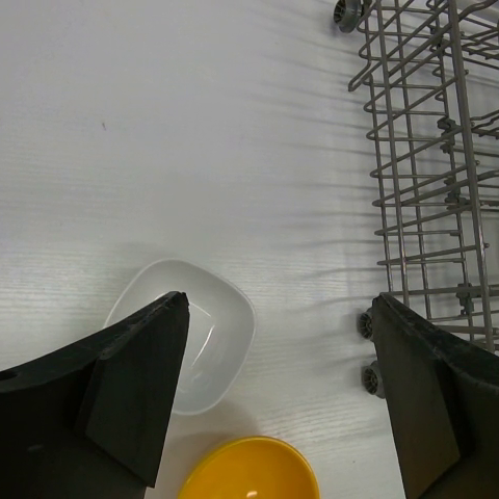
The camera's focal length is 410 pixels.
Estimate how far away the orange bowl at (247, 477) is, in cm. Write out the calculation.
Actual size ≈ 8.9 cm
Edge pixels: (193, 467), (311, 467)
Apparent size = 311 - 193 = 118 px
Depth = focal length × actual size / apparent size = 410 × 8.9 / 118 = 30.9 cm
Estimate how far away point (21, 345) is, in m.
0.29
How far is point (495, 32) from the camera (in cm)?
51.3
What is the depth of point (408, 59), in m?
0.42
